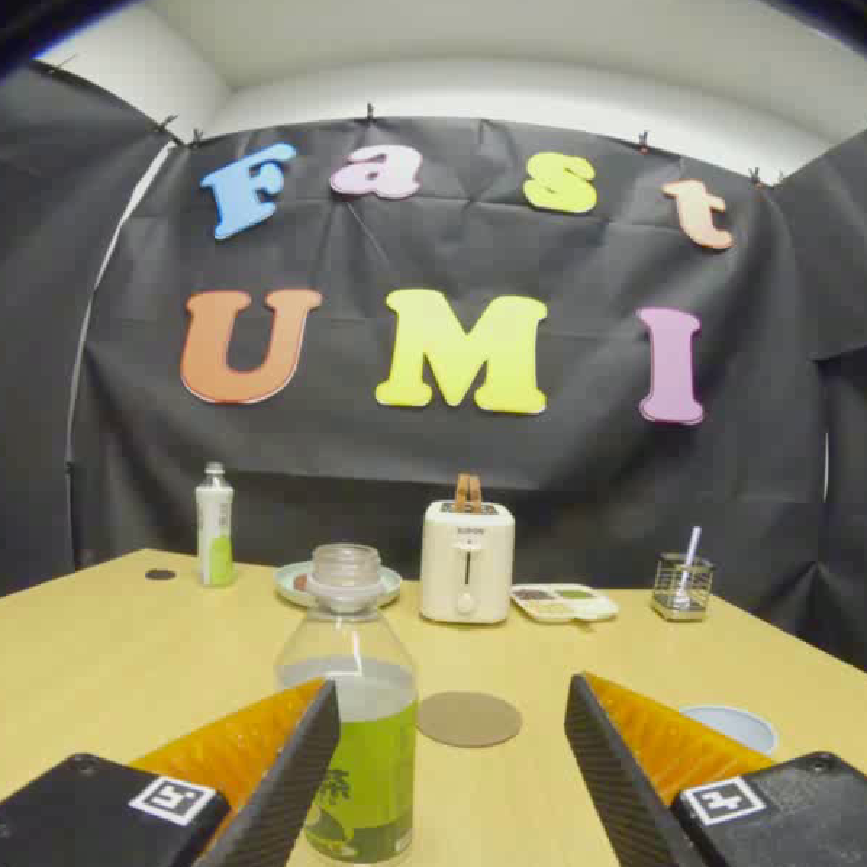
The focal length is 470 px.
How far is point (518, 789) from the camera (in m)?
0.263
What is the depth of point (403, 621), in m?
0.608
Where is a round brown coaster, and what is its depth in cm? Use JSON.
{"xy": [469, 721], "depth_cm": 35.8}
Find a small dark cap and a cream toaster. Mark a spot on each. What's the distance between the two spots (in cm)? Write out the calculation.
Small dark cap: at (158, 573), depth ≈ 66.9 cm
Cream toaster: at (469, 560), depth ≈ 60.0 cm
Gap in the image plane ≈ 52.9 cm
Depth gap = 66.9 - 60.0 = 6.9 cm
Straight-line distance = sqrt(gap in the image plane^2 + depth gap^2) = sqrt(52.9^2 + 6.9^2) = 53.3 cm
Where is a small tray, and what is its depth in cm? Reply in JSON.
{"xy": [563, 602], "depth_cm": 68.7}
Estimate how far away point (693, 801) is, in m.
0.063
